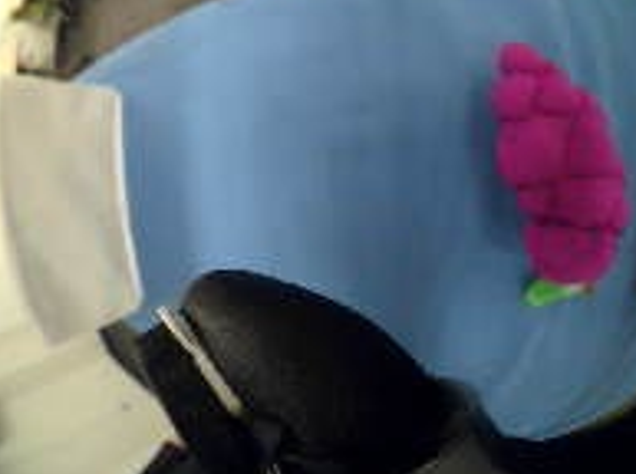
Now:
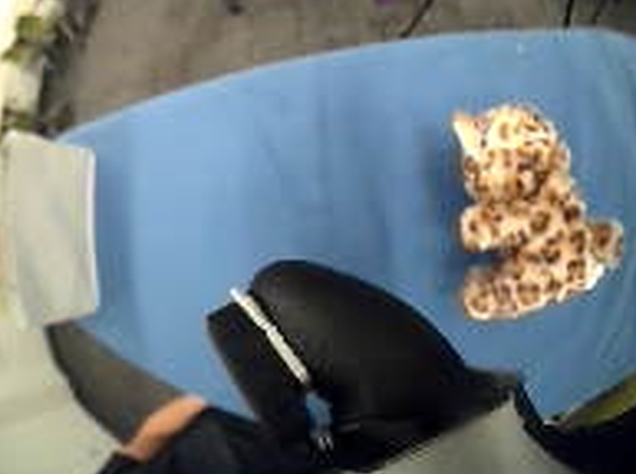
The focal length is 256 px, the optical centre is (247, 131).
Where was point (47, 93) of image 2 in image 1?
[64, 46]
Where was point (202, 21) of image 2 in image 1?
out of view
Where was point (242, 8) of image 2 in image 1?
out of view
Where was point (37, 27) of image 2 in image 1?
out of view
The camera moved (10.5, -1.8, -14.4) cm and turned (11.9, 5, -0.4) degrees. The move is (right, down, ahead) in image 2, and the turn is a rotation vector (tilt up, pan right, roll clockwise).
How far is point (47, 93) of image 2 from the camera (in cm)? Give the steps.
Match in image 1: (64, 46)
Lens distortion: too large to triangulate
Estimated depth ≈ 228.5 cm
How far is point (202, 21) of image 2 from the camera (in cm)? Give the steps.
Match in image 1: out of view, so can't triangulate
Estimated depth ≈ 138.7 cm
